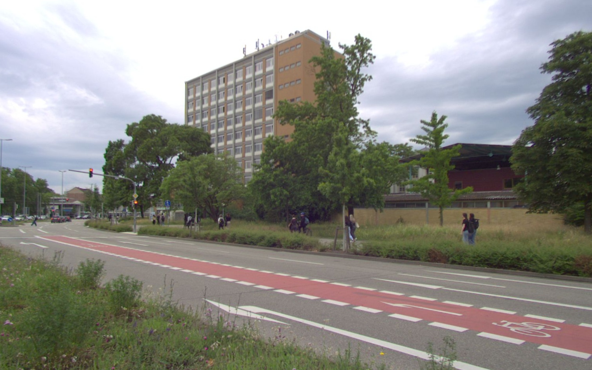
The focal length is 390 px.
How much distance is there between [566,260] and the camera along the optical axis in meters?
11.7

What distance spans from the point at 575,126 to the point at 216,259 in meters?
18.6

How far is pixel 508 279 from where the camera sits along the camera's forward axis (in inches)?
438

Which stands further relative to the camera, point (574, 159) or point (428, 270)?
point (574, 159)

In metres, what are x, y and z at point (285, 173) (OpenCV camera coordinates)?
(-0.88, -0.96, 33.55)

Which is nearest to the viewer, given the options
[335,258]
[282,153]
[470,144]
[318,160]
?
[335,258]

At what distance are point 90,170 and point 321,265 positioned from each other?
29853 mm

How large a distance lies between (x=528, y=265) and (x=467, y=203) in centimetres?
2903

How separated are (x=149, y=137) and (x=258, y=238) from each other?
55.6 metres

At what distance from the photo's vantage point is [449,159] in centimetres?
2559

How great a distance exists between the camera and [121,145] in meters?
77.2

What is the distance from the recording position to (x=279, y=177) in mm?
29899

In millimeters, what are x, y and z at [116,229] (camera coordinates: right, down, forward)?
(-18907, 4581, 40280)

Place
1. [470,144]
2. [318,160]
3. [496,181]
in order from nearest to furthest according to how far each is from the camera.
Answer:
[318,160], [470,144], [496,181]

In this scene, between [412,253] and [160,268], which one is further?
[412,253]

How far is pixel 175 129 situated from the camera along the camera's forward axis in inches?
2853

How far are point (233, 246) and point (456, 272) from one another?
13773mm

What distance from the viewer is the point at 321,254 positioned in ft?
59.5

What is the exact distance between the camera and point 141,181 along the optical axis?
2775 inches

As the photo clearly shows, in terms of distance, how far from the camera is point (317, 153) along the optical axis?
2998 centimetres

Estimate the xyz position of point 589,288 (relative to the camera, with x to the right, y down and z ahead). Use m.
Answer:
(7.18, 2.46, 9.89)

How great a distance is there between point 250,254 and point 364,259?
5.10 m

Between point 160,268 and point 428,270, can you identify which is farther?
point 428,270
